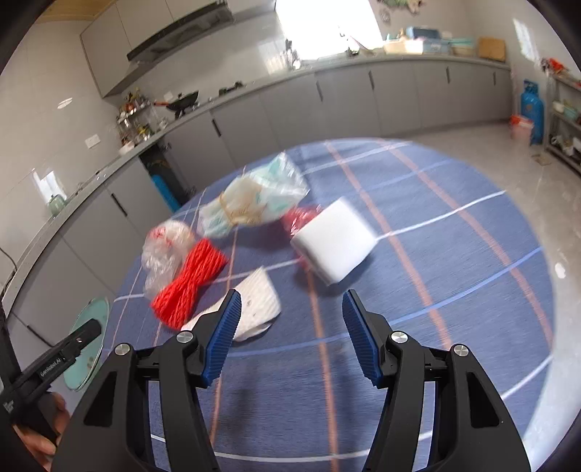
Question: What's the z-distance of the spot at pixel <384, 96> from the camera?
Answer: 141 cm

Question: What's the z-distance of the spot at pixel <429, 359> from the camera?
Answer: 6 cm

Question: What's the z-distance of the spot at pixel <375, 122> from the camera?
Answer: 156 cm

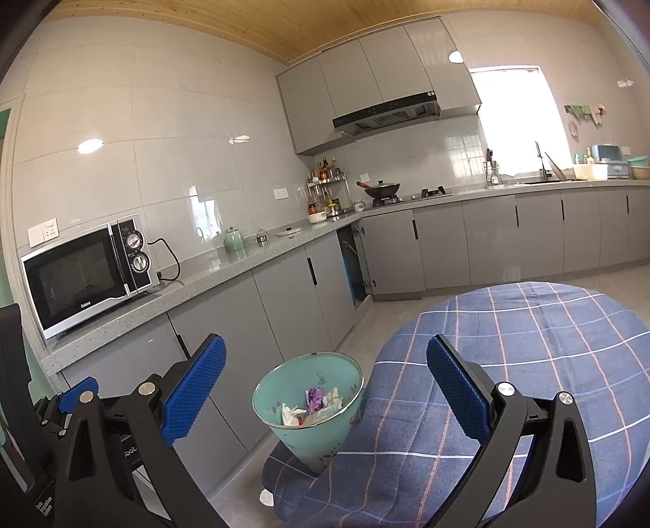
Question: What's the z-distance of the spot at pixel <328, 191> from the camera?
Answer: 255 cm

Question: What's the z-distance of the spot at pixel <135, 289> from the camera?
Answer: 63 cm

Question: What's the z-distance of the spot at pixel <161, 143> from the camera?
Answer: 110 cm

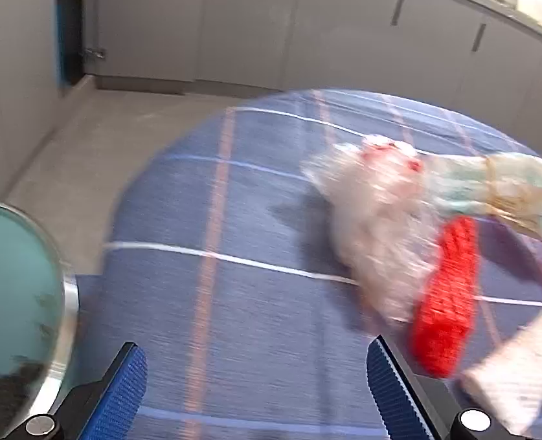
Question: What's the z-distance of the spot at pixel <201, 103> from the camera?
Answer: 171 cm

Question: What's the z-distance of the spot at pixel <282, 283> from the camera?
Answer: 21 cm

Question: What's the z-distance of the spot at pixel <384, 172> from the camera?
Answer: 21 cm

